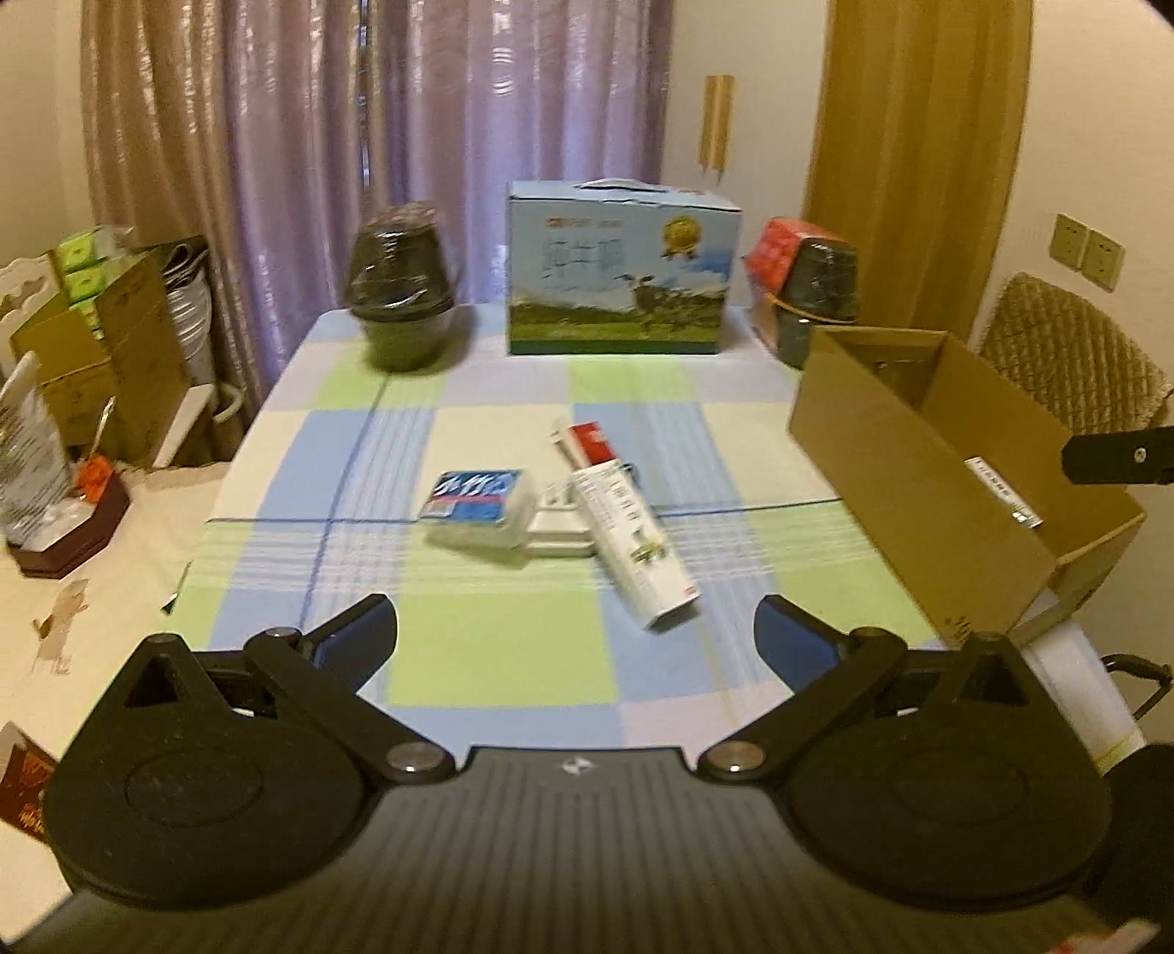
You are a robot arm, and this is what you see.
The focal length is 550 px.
I'd like to know the width of the long white carton. Give it in centimeters. 4.8
In this picture, how far from the camera is the long white carton in centimeters? 38.1
Checking: how far is the cardboard box at [890, 415] from my camera right now in centimeters? 40.2
